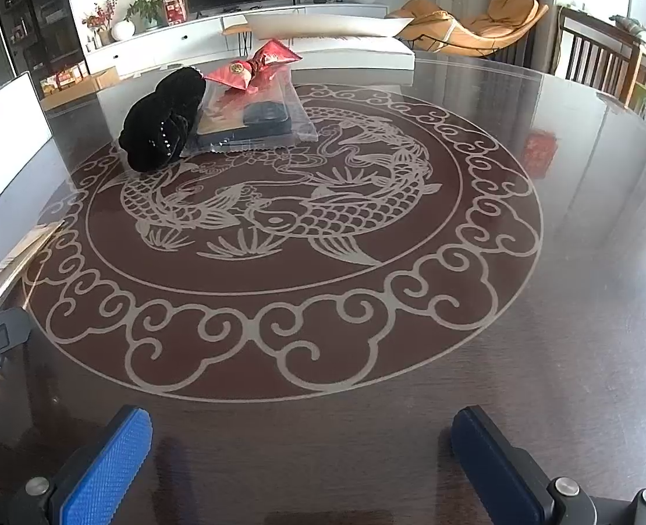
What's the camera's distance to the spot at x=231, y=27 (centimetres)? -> Maybe 207.2 centimetres.
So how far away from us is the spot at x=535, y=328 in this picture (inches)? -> I'd say 5.5 inches.
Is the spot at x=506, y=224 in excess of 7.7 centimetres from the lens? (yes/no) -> Yes
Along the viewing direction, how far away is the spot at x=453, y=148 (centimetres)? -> The spot at x=453, y=148 sits about 25.2 centimetres away.
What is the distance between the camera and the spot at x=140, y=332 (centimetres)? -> Roughly 14.4 centimetres from the viewpoint.
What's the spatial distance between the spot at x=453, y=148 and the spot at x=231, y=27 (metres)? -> It's about 2.509 metres.
